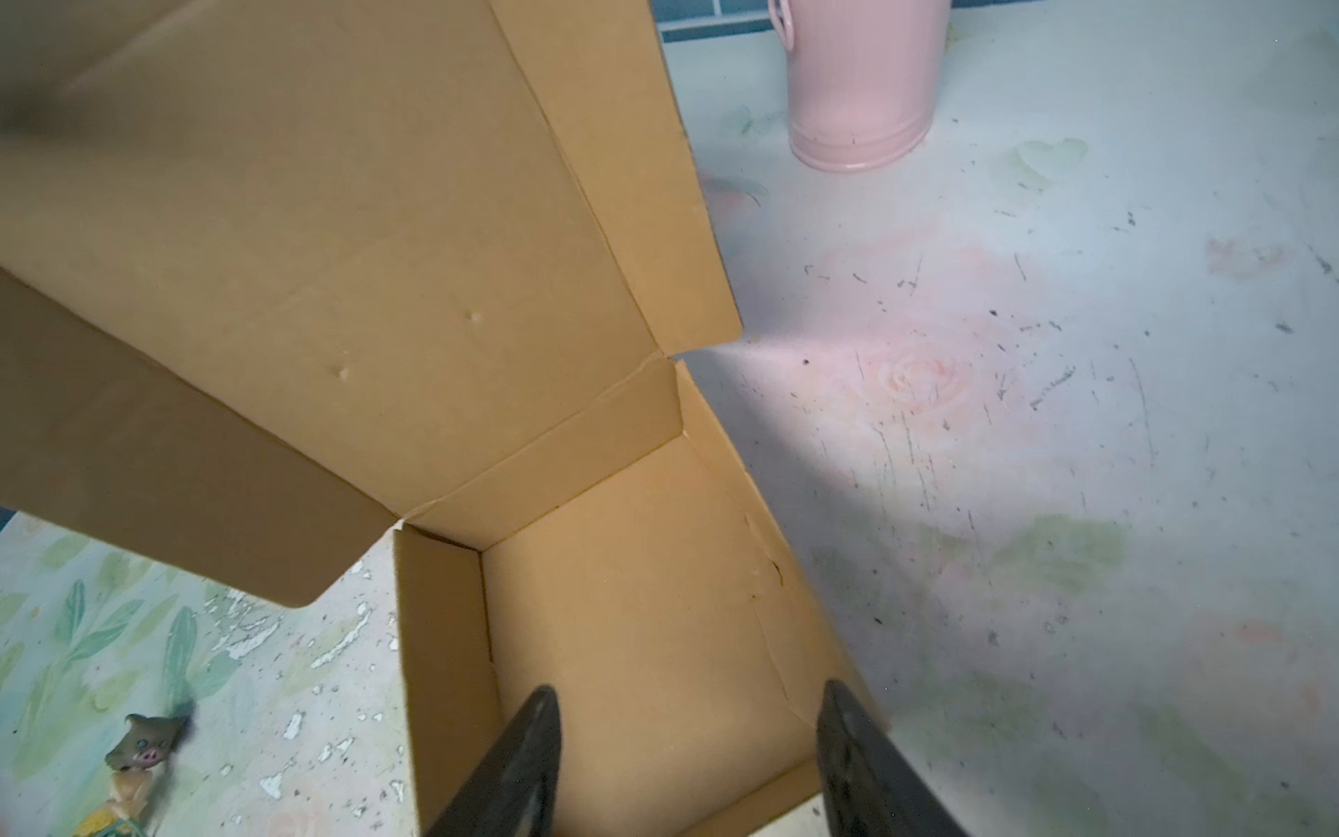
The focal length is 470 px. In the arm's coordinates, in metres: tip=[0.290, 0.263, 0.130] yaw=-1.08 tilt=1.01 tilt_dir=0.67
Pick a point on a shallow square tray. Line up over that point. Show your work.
Shallow square tray: pixel (637, 616)
Spot straight below the gripper: (758, 715)
Offset right in the picture ≈ -0.053 m
Offset up in the picture ≈ 0.039 m
Picture right, in the arm's axes = (cos(yaw), sin(yaw)) = (cos(-1.08), sin(-1.08)) = (0.471, -0.882)
Picture up, in the arm's axes = (-sin(yaw), cos(yaw)) = (0.882, 0.471)
Move = offset right · picture right + offset up · picture up = -0.053 · (0.471, -0.882) + 0.039 · (0.882, 0.471) = (0.009, 0.065) m
Target = tip + move = (0.290, 0.263) + (0.009, 0.065) = (0.299, 0.328) m
Length of the move = √(0.009² + 0.065²) = 0.066 m
Lined up to begin with (within 0.02 m)? 0.066 ≥ 0.02, so no
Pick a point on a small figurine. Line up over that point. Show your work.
Small figurine: pixel (141, 747)
Spot straight below the gripper: (758, 715)
Offset right in the picture ≈ -0.325 m
Offset up in the picture ≈ -0.009 m
Picture right, in the arm's axes = (cos(yaw), sin(yaw)) = (cos(-1.08), sin(-1.08)) = (0.471, -0.882)
Picture up, in the arm's axes = (-sin(yaw), cos(yaw)) = (0.882, 0.471)
Move = offset right · picture right + offset up · picture up = -0.325 · (0.471, -0.882) + (-0.009) · (0.882, 0.471) = (-0.161, 0.282) m
Target = tip + move = (0.290, 0.263) + (-0.161, 0.282) = (0.129, 0.545) m
Length of the move = √((-0.161)² + 0.282²) = 0.325 m
Lined up to begin with (within 0.02 m)? 0.325 ≥ 0.02, so no
